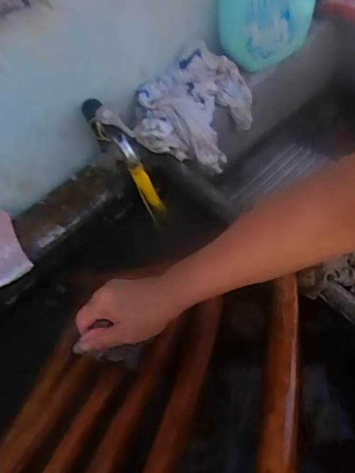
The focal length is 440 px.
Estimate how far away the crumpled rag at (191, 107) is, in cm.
71.4
